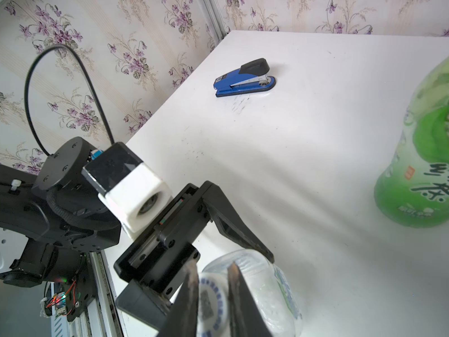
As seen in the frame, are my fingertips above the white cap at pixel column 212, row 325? Yes.
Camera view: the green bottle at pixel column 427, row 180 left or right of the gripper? From what I can see, right.
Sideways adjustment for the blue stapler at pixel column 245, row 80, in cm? Estimate: 8.1 centimeters right.
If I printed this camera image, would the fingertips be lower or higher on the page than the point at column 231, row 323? The fingertips are higher in the camera image.
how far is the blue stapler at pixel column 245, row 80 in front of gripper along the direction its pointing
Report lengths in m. Still 0.423 meters.
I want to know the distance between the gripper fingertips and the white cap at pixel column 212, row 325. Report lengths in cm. About 1.9 centimeters straight-line.
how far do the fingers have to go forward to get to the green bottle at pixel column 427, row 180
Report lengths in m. 0.079 meters from the fingertips.
